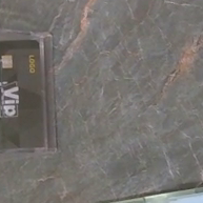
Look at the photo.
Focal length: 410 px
- How far away from the viewer does the surface at (162, 122) sit?
- 10.6 inches
- From the camera's point of view, is the surface at (40, 75) or the surface at (159, 116) farther away?
- the surface at (40, 75)
- what depth is the surface at (105, 192) at
- 12.0 inches
- Say the depth of the surface at (183, 0).
- 10.4 inches
- Give me the range from the camera to the surface at (197, 170).
- 9.6 inches
- Does the surface at (173, 65) fall at a range of less than 20 inches from the camera? Reply YES or NO.
- YES
